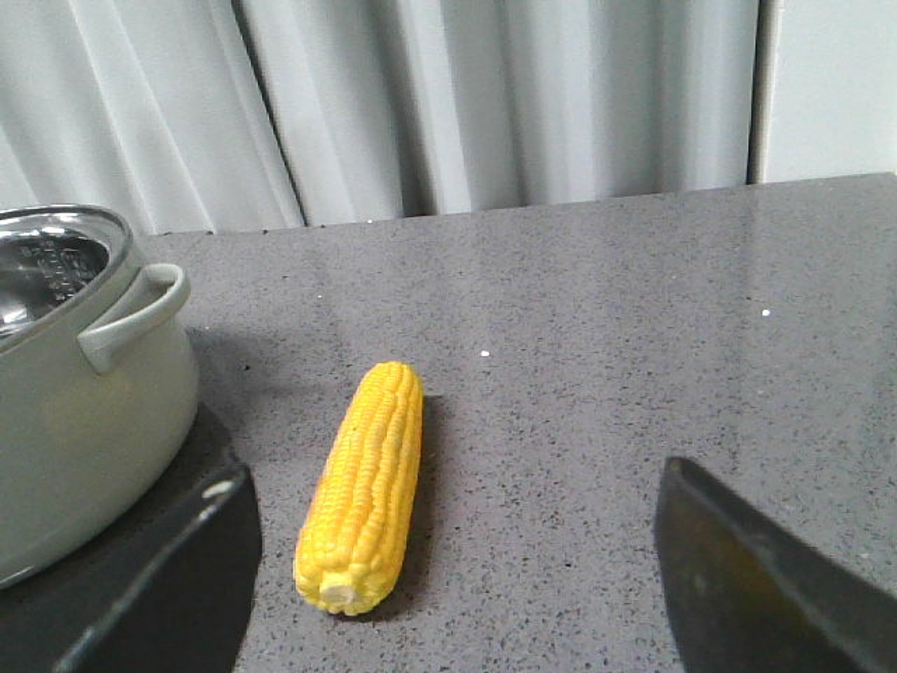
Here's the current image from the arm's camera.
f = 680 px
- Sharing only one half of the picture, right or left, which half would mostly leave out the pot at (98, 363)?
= right
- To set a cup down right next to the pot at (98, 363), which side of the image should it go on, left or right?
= left
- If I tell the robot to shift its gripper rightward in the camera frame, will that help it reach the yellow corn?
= no
